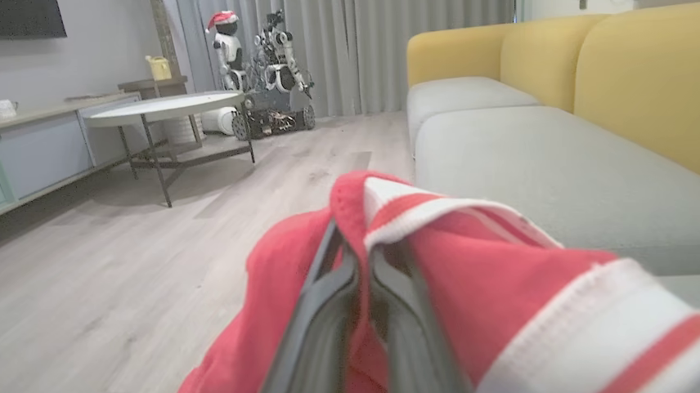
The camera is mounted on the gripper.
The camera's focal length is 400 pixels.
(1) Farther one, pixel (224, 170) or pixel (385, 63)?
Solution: pixel (385, 63)
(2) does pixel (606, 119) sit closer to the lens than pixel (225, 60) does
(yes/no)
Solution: Yes.
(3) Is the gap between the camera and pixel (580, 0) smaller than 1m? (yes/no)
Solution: No.
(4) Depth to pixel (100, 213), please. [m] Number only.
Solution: 1.99
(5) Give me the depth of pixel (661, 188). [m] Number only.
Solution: 0.69
